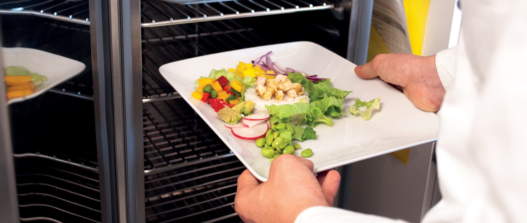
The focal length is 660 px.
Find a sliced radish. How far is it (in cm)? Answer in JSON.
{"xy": [251, 131], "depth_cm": 78.3}
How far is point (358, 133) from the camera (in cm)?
80.1
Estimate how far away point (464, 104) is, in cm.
53.2
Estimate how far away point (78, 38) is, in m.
0.81
